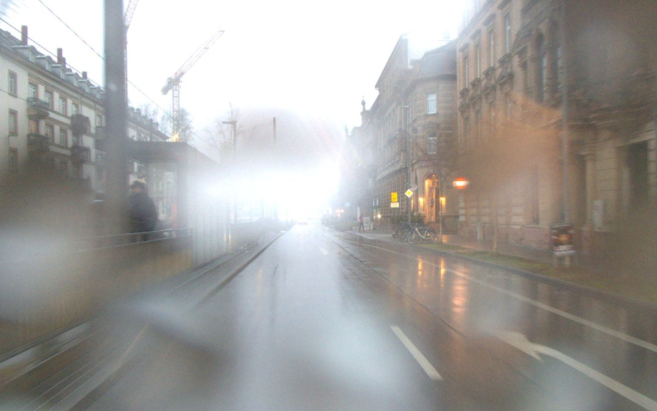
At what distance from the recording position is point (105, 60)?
949cm

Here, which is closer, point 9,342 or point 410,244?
point 9,342

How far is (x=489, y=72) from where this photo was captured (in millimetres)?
36781

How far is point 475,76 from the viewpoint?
4035 cm

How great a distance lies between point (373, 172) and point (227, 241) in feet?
81.0

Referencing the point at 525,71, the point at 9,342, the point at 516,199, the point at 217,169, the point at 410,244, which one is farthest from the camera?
the point at 410,244

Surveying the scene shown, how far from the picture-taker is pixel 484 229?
1503 inches

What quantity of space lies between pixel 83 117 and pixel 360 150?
1504 inches

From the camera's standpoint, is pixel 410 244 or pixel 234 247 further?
pixel 410 244

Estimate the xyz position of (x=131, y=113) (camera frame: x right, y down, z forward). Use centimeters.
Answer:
(-291, -130, 960)

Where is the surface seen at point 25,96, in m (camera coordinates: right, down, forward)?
(-27.25, -9.36, 58.34)

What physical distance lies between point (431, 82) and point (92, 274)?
54.6m

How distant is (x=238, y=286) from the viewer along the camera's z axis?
552 inches

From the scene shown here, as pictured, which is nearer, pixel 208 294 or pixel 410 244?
pixel 208 294

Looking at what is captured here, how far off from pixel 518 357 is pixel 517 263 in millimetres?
14254

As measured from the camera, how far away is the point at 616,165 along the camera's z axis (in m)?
21.6

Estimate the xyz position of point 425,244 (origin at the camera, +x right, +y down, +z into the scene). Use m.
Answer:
(5.28, 2.02, 35.59)

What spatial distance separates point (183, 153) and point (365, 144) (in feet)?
108

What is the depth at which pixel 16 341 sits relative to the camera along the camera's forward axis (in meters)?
5.04

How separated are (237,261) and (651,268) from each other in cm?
1146

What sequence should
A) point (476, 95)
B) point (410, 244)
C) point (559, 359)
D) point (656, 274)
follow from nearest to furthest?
1. point (559, 359)
2. point (656, 274)
3. point (476, 95)
4. point (410, 244)

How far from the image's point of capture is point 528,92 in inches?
1056

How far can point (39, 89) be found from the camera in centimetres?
6123
